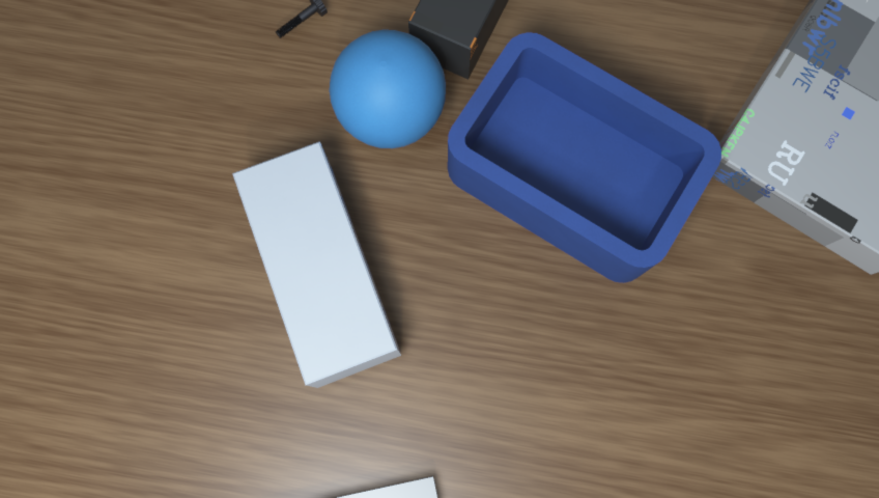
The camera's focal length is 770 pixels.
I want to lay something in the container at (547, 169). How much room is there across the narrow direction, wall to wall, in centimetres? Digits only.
5.9

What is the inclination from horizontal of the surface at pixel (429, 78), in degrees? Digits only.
48

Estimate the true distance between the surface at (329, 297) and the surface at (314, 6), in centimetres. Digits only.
16.3

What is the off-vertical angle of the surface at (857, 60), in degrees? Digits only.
90

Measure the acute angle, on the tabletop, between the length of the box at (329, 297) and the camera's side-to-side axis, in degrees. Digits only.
69

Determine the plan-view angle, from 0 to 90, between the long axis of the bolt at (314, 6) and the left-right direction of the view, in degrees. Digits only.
40

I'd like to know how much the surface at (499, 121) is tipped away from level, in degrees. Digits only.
0

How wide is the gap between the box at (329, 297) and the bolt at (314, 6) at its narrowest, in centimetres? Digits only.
7.4

